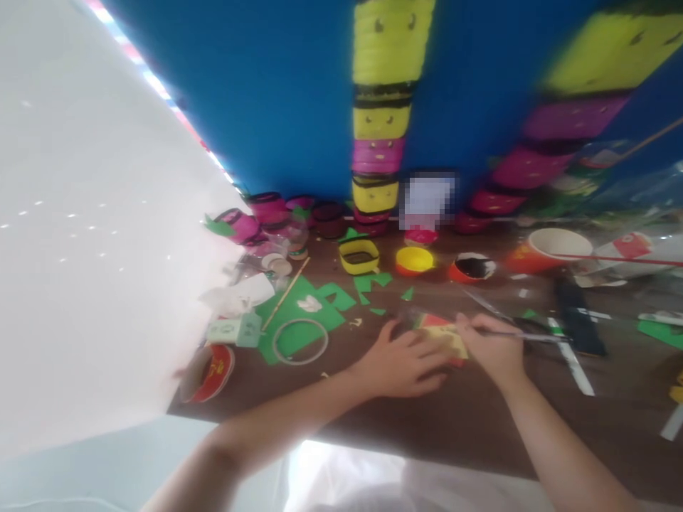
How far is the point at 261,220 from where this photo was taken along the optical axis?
15.38 inches

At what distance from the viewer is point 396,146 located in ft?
0.919

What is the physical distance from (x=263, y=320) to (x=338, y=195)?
32.8cm

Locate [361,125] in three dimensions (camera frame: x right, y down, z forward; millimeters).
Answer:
(21, -193, 254)

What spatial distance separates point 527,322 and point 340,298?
288 millimetres

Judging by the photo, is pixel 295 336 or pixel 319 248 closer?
pixel 295 336

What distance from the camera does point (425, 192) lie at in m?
0.411

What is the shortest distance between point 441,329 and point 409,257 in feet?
0.524

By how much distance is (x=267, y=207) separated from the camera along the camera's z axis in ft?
1.258

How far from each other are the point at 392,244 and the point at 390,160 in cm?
21.2

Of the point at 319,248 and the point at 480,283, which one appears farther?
the point at 319,248

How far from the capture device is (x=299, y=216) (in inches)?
16.99

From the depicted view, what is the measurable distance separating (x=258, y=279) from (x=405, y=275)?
0.863 ft

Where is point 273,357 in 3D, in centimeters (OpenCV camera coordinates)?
(-10.8, 21.3, 35.1)

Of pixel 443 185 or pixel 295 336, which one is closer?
pixel 295 336

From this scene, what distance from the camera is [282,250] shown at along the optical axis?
38.2 centimetres

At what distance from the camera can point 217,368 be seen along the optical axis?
315mm

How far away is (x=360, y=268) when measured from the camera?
1.362 ft

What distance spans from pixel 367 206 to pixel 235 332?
0.321m

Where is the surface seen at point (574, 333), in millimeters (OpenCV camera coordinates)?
(327, 146, 344)

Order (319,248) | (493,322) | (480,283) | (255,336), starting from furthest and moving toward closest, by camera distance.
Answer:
(319,248) → (480,283) → (255,336) → (493,322)

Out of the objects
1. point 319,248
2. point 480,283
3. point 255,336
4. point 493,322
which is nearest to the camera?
point 493,322

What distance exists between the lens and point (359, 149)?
0.286m
